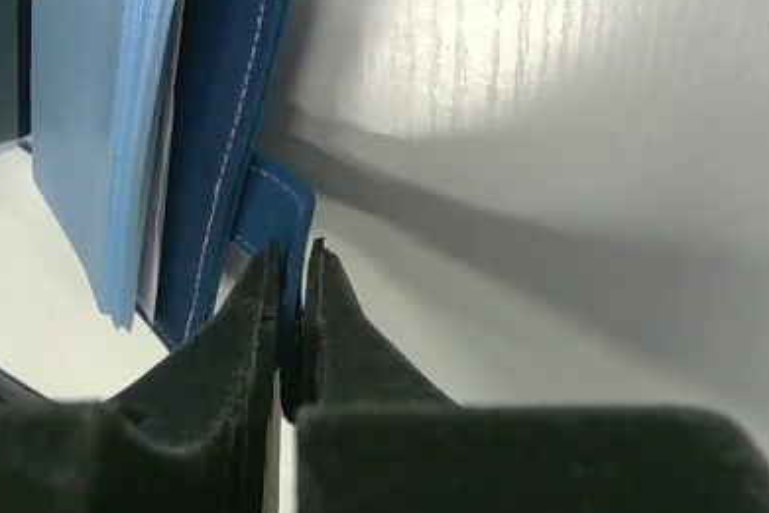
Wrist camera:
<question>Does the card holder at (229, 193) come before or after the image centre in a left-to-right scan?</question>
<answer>before</answer>
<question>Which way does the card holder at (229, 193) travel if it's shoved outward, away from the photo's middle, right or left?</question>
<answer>left</answer>
